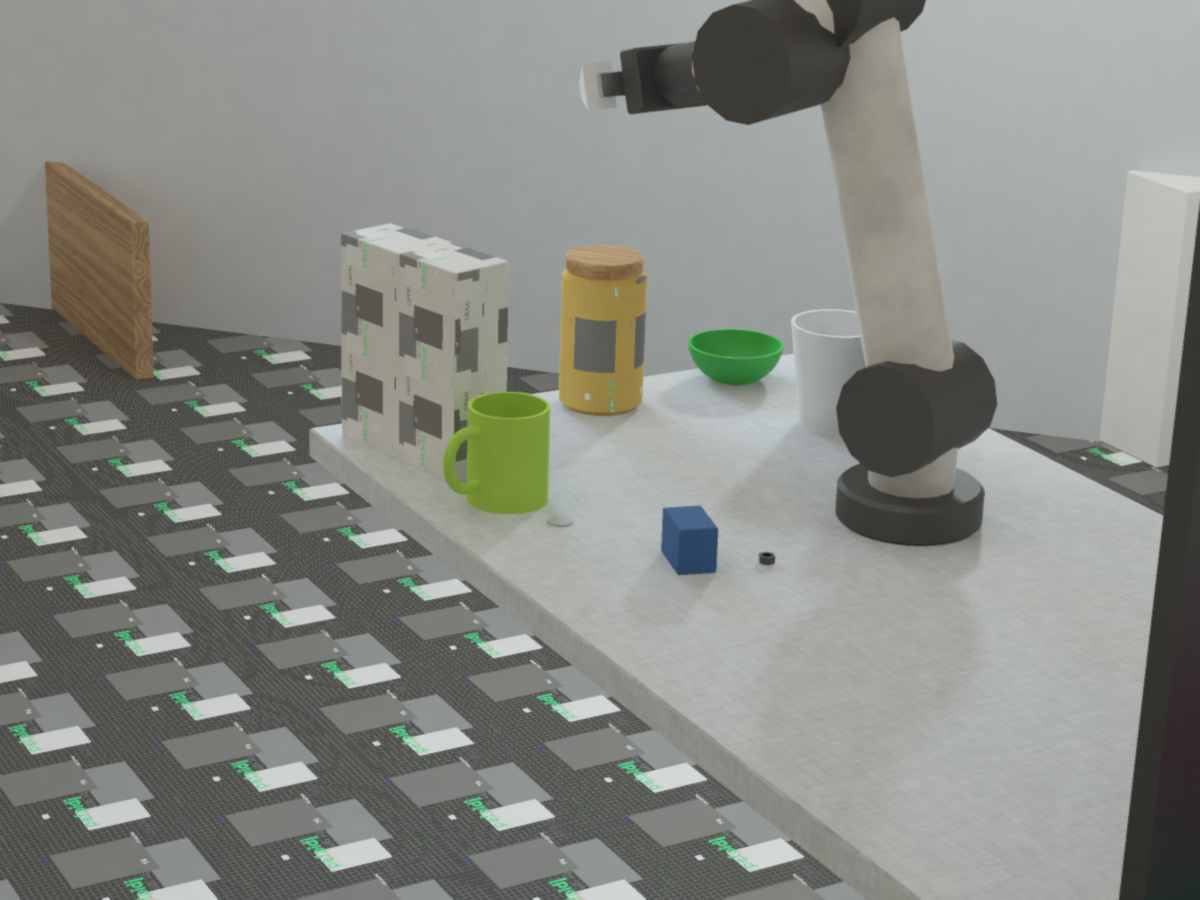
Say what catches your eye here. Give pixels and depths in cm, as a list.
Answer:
- block [689, 540]: 206.0 cm
- bowl [735, 354]: 257.5 cm

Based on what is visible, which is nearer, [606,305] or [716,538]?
[716,538]

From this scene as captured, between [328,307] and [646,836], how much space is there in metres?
2.24

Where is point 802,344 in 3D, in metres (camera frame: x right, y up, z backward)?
(0.190, 0.099, -2.373)

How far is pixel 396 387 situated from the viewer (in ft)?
7.47

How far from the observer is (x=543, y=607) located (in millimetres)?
2002

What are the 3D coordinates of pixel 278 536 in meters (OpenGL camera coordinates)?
(-0.568, -0.153, -4.475)

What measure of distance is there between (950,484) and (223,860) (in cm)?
156.6

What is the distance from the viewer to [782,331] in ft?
17.02

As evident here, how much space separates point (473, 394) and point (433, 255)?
127 mm

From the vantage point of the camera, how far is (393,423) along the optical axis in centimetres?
229.3

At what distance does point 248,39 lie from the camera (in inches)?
209.61

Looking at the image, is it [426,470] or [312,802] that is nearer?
[426,470]

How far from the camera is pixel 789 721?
1826 millimetres

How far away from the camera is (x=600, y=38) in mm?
5097

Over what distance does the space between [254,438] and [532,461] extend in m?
2.83

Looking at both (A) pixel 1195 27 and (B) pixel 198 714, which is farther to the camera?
(A) pixel 1195 27

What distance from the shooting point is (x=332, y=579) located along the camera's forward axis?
4.30 meters
